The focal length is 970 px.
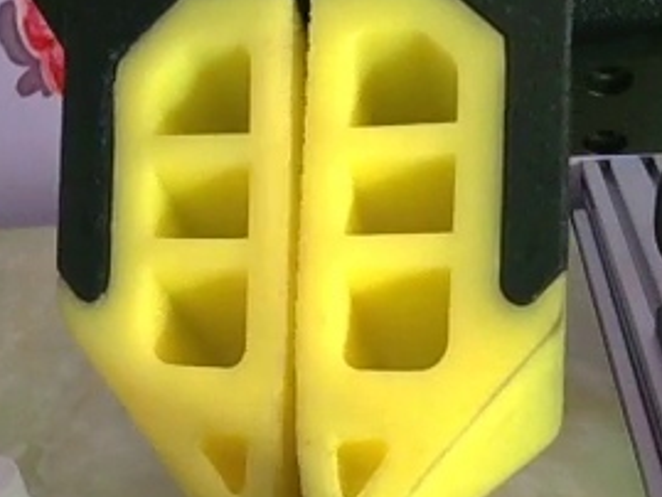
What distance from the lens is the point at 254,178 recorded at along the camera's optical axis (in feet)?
0.32

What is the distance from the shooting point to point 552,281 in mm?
89

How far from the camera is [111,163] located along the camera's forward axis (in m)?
0.10

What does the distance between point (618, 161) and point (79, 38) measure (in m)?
0.63

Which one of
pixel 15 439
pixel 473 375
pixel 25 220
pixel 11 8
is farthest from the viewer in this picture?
pixel 25 220

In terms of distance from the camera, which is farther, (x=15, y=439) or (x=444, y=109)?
(x=15, y=439)

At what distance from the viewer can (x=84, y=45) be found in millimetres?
104

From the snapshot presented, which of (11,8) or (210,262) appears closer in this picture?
(210,262)

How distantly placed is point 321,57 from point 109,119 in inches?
0.93

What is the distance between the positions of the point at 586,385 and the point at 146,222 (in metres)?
0.40

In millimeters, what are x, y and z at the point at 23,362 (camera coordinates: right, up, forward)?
(-174, -65, 538)

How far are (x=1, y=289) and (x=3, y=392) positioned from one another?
0.13 meters

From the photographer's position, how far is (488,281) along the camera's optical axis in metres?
0.09

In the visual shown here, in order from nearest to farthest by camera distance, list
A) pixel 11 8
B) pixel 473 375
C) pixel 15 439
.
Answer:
pixel 473 375, pixel 15 439, pixel 11 8

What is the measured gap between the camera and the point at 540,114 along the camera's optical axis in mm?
92

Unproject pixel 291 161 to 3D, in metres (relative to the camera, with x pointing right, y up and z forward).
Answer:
(-0.004, 0.009, 0.099)

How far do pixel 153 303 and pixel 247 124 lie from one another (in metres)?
0.02

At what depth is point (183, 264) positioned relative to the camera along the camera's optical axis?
0.320ft

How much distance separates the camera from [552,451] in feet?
1.39

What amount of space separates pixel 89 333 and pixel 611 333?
0.44 metres

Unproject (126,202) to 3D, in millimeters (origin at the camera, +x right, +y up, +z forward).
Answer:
(-21, 5, 100)

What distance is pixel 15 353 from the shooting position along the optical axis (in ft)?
1.80
